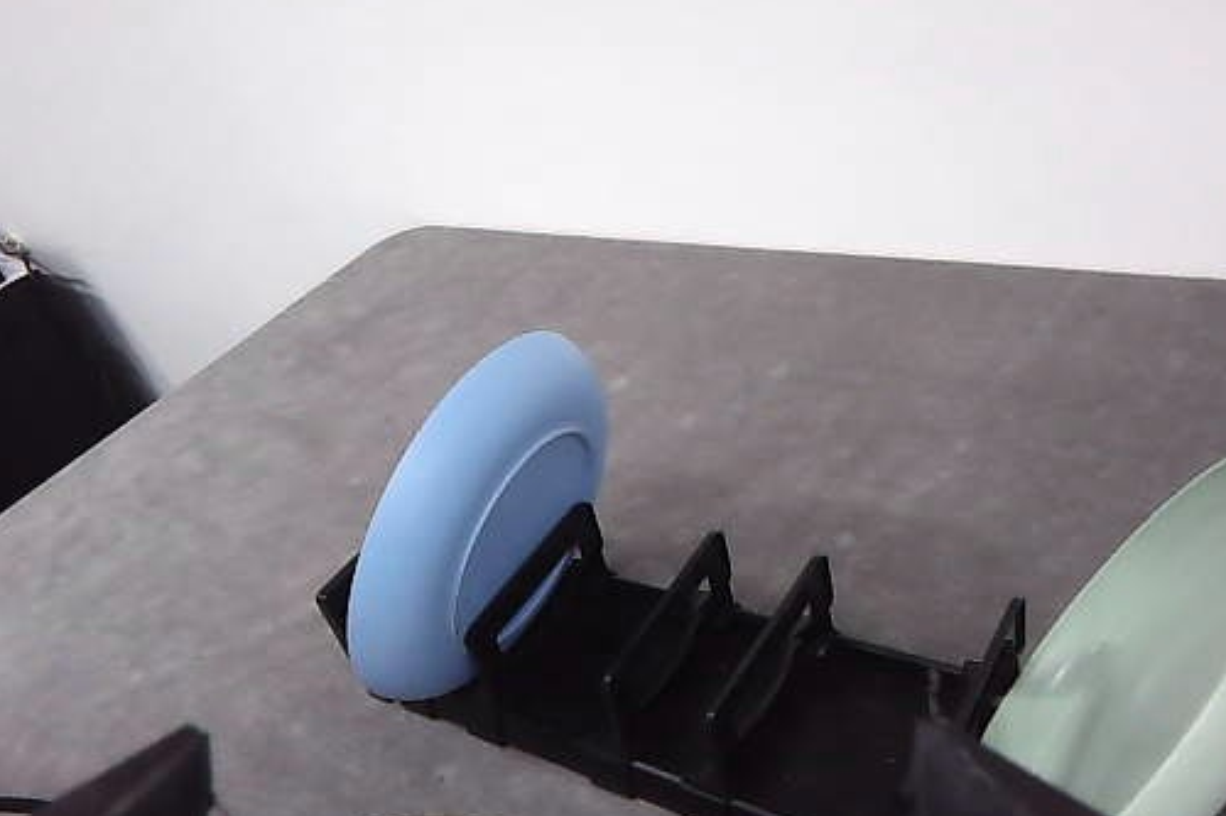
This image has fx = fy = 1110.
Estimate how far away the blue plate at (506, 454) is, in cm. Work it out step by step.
True size ~ 18.5 cm
Edges: (360, 679), (582, 353)
Size in the image = sqrt((582 - 360)**2 + (679 - 353)**2) = 394 px
Distance = focal length * true size / size in the image = 1110 * 18.5 / 394 = 52.1 cm
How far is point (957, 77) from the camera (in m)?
0.73
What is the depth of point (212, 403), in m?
0.96
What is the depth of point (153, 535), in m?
0.82
